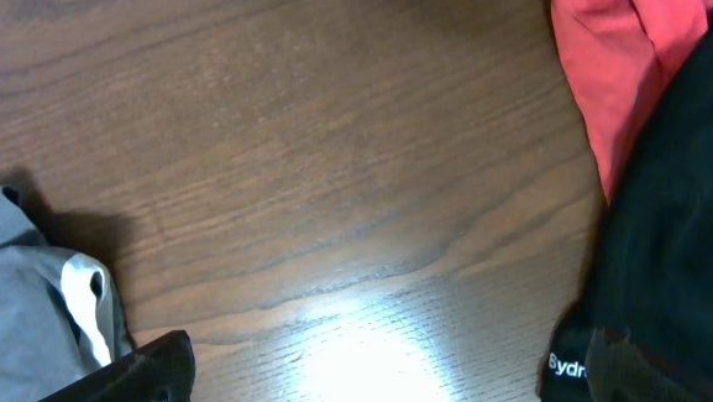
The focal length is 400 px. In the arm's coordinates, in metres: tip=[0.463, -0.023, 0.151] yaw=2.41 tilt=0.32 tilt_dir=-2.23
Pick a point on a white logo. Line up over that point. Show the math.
White logo: at (572, 367)
Where the gripper would land: (394, 245)
Gap right in the image ≈ 0.114 m
Gap up in the image ≈ -0.076 m
Image right, in the arm's axes = (cos(yaw), sin(yaw)) = (cos(2.41), sin(2.41)) = (-0.744, 0.668)
Image up, in the arm's axes = (-sin(yaw), cos(yaw)) = (-0.668, -0.744)
Move = gap right × image right + gap up × image up = 0.114 × (-0.744, 0.668) + (-0.076) × (-0.668, -0.744) = (-0.034, 0.133) m
Goal = tip + move = (0.463, -0.023) + (-0.034, 0.133) = (0.429, 0.110) m
Distance to move = √((-0.034)² + 0.133²) = 0.137 m
Lined up to begin with (within 0.02 m)? 0.137 ≥ 0.02, so no
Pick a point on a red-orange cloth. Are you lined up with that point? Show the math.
Red-orange cloth: at (628, 36)
Where the gripper would land: (394, 245)
Gap right in the image ≈ 0.133 m
Gap up in the image ≈ 0.124 m
Image right, in the arm's axes = (cos(yaw), sin(yaw)) = (cos(2.41), sin(2.41)) = (-0.744, 0.668)
Image up, in the arm's axes = (-sin(yaw), cos(yaw)) = (-0.668, -0.744)
Move = gap right × image right + gap up × image up = 0.133 × (-0.744, 0.668) + 0.124 × (-0.668, -0.744) = (-0.182, -0.003) m
Goal = tip + move = (0.463, -0.023) + (-0.182, -0.003) = (0.281, -0.026) m
Distance to move = √((-0.182)² + (-0.003)²) = 0.182 m
Lined up (within 0.02 m)? 0.182 ≥ 0.02, so no
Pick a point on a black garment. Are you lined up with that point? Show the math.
Black garment: at (675, 292)
Where the gripper would land: (394, 245)
Gap right in the image ≈ 0.170 m
Gap up in the image ≈ -0.025 m
Image right, in the arm's axes = (cos(yaw), sin(yaw)) = (cos(2.41), sin(2.41)) = (-0.744, 0.668)
Image up, in the arm's axes = (-sin(yaw), cos(yaw)) = (-0.668, -0.744)
Move = gap right × image right + gap up × image up = 0.170 × (-0.744, 0.668) + (-0.025) × (-0.668, -0.744) = (-0.110, 0.132) m
Goal = tip + move = (0.463, -0.023) + (-0.110, 0.132) = (0.353, 0.109) m
Distance to move = √((-0.110)² + 0.132²) = 0.172 m
Lined up (within 0.02 m)? 0.172 ≥ 0.02, so no
